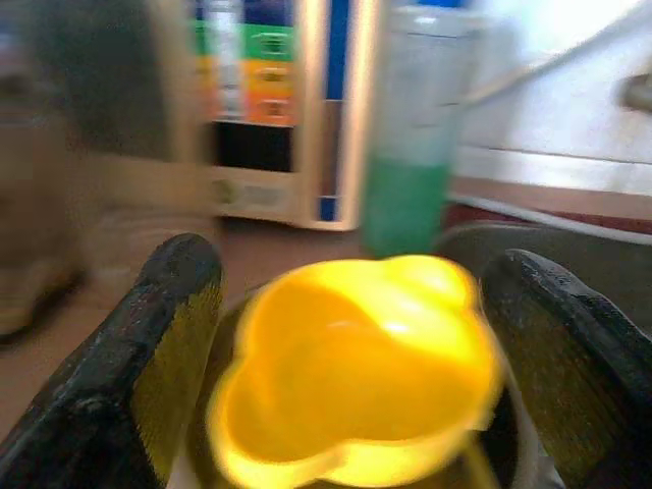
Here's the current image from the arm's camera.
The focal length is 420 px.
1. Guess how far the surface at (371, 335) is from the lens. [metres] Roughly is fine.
Estimated at 0.21 metres.
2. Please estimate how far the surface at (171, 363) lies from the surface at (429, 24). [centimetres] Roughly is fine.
Close to 23 centimetres.
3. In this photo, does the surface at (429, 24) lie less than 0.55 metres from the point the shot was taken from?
yes
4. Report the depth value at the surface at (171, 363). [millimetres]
It's roughly 68 millimetres from the lens.
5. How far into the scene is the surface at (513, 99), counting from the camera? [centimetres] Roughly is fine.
Around 42 centimetres.
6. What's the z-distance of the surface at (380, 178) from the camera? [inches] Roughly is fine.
11 inches or so.
